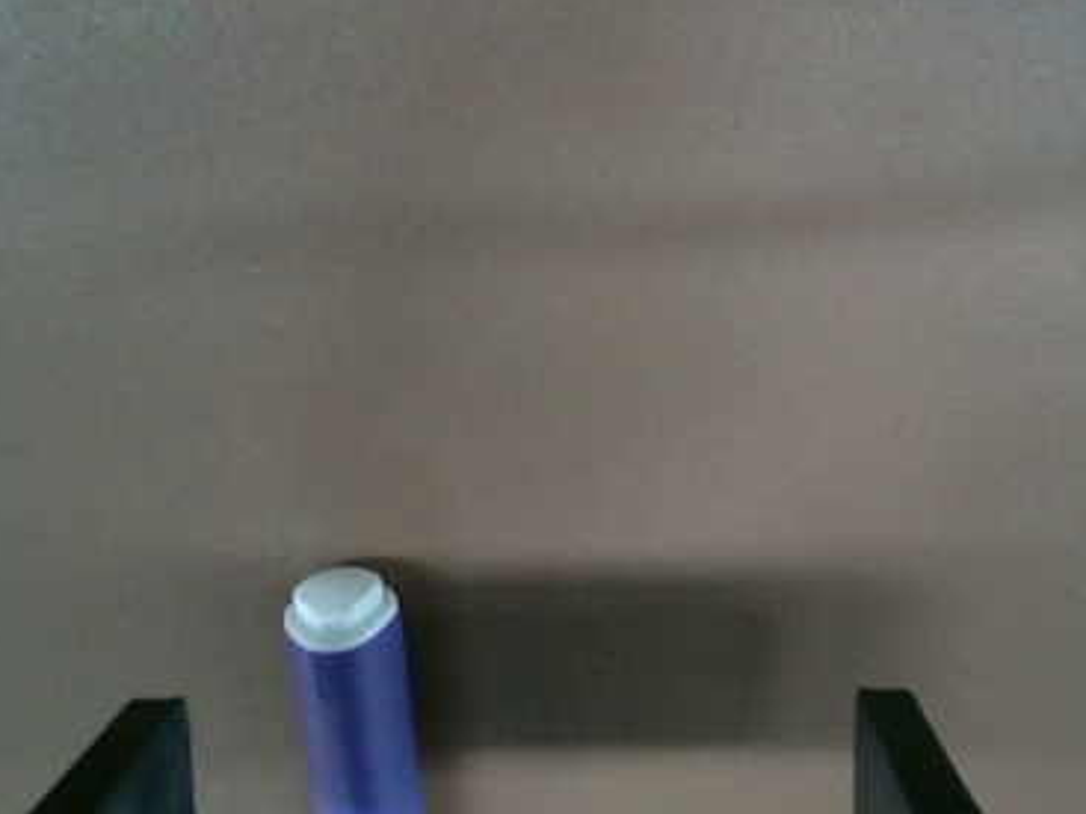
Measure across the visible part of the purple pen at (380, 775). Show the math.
Physical span ≈ 1.5 cm
Opposite edges: (313, 786), (418, 770)
Span in pixels = √((418 - 313)² + (786 - 770)²) = 106 px
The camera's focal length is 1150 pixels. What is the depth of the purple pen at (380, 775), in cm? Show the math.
Distance = focal length × physical span / span in pixels = 1150 × 1.5 / 106 = 16.3 cm
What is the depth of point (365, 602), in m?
0.158
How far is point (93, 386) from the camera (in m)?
0.154
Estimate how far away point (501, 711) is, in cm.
16.9
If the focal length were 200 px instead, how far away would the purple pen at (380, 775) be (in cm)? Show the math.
Distance = focal length × physical span / span in pixels = 200 × 1.5 / 106 = 2.8 cm
